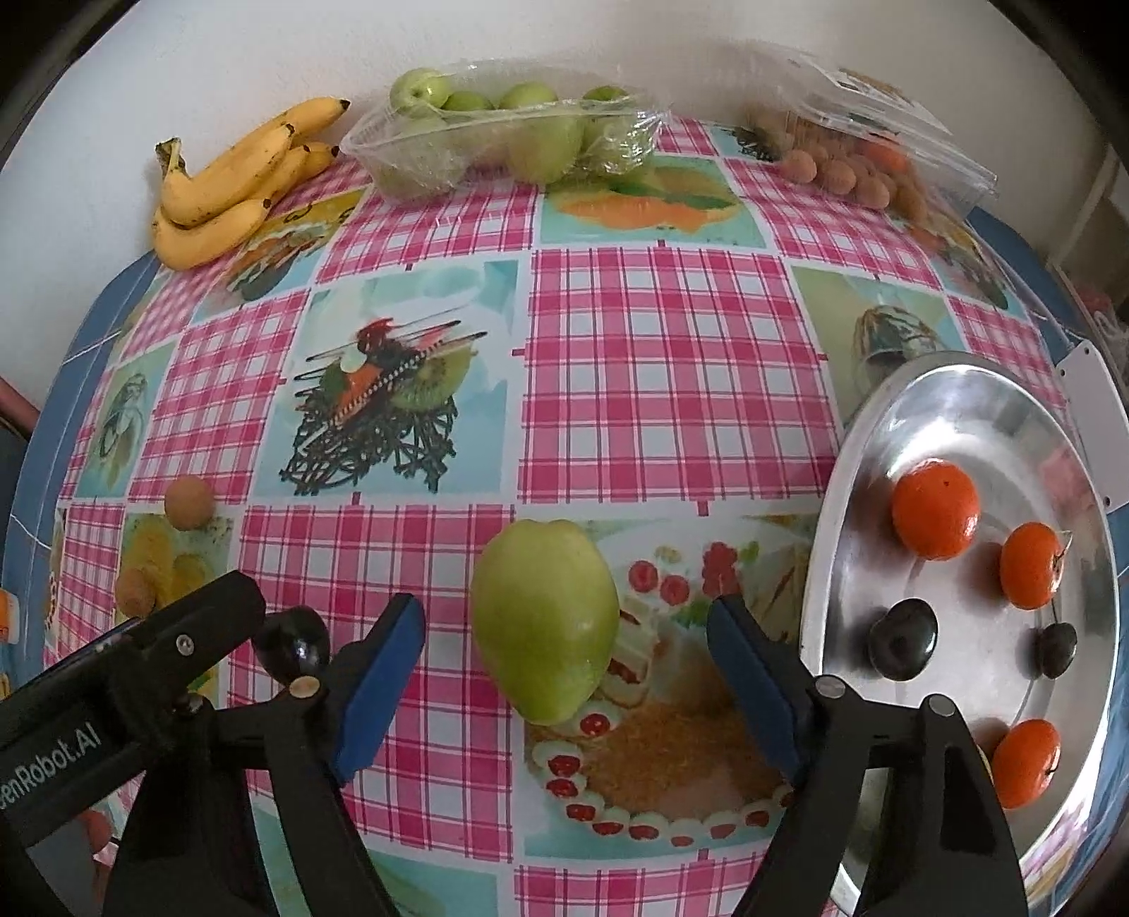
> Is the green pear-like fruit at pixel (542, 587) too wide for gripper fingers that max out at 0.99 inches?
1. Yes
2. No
1. Yes
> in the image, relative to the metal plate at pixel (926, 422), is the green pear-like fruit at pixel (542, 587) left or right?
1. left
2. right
1. left
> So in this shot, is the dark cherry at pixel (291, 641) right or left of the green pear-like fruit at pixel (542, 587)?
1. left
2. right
1. left
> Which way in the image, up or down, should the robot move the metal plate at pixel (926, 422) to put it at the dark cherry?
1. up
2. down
2. down
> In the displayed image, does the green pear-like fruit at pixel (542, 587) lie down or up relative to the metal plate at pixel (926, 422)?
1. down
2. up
1. down
